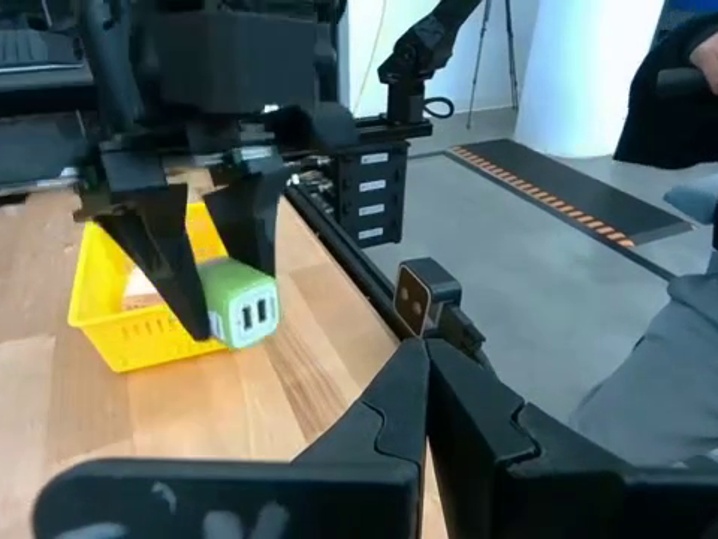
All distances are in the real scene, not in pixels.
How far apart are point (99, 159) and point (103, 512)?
0.180m

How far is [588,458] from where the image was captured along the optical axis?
2.16 inches

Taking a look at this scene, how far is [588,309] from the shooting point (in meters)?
1.826

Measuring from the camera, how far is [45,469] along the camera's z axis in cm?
27.0

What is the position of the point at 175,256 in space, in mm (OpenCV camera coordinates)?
(-80, -6, 212)

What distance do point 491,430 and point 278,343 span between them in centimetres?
31.2

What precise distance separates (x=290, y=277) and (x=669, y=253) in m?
2.297

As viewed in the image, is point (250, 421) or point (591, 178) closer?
point (250, 421)

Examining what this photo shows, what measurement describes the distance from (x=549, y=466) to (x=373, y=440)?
0.069 ft

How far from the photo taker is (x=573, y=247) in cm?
223.5

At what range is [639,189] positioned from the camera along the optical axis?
284.2cm

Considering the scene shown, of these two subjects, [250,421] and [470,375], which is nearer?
[470,375]

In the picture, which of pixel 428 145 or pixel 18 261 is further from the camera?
pixel 428 145

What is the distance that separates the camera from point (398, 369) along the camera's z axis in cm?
8.6

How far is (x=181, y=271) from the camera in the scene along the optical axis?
8.50 inches

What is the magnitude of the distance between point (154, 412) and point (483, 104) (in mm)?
4082

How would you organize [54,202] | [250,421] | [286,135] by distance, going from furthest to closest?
1. [54,202]
2. [250,421]
3. [286,135]

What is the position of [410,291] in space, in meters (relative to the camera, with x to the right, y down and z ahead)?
(0.037, 0.016, 0.350)

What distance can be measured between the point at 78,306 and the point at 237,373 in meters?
0.109

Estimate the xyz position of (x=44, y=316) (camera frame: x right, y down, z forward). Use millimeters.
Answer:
(-252, 38, 387)

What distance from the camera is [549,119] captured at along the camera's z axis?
3383mm

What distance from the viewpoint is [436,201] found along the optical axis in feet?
8.694

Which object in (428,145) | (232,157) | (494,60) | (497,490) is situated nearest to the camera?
(497,490)
